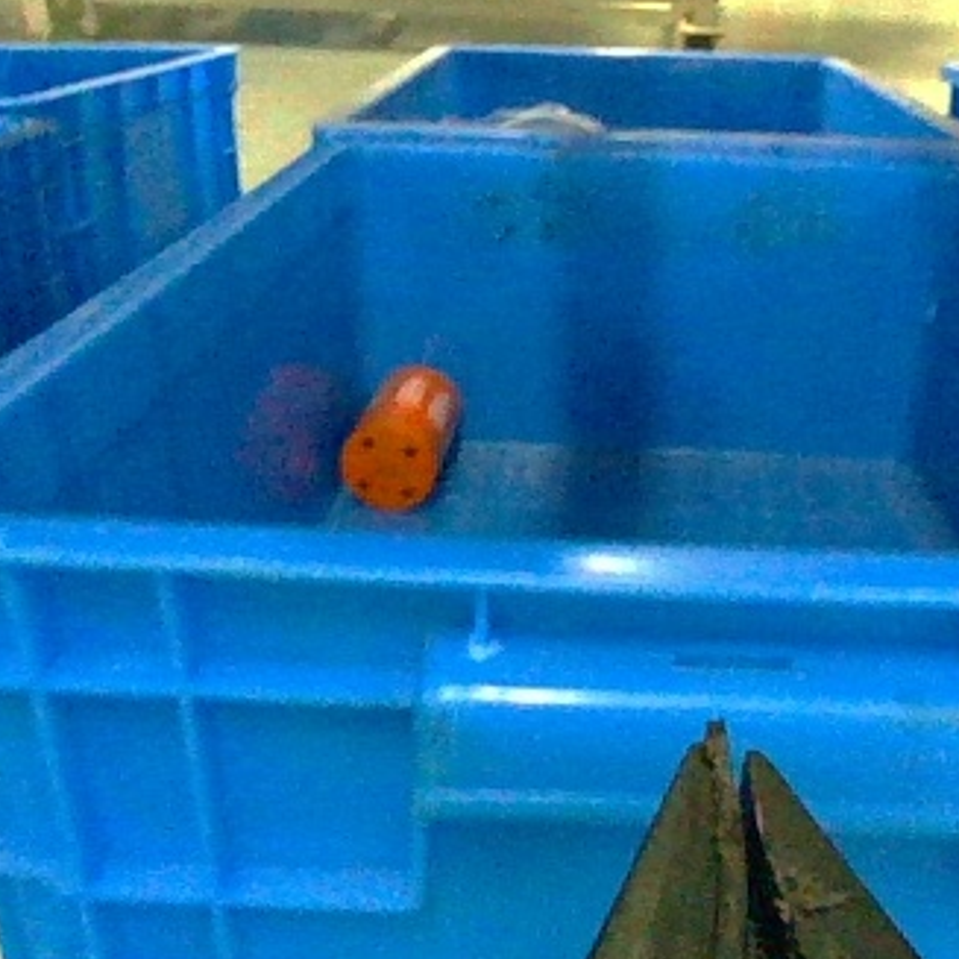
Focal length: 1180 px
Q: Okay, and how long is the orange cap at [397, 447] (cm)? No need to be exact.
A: about 7 centimeters
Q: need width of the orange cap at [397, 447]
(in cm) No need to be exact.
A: about 4 centimeters
